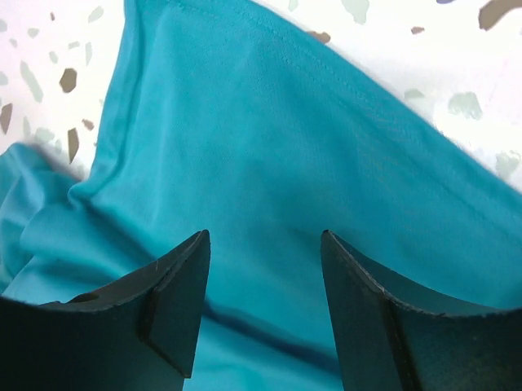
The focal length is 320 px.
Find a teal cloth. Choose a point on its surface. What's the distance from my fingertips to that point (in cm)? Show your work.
Where the fingertips would meet: pixel (264, 239), depth ≈ 14.9 cm
Teal cloth: pixel (241, 132), depth ≈ 18.1 cm
Forward = object depth - fingertip depth = 18.1 - 14.9 = 3.2 cm
Right of the fingertips ≈ -1.3 cm
Down from the fingertips ≈ -5.6 cm
Total distance = √(forward² + right² + down²) = √(3.2² + (-1.3)² + (-5.6)²) = 6.6 cm
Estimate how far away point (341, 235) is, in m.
0.174
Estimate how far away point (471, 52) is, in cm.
13.8
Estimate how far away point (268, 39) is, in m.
0.166
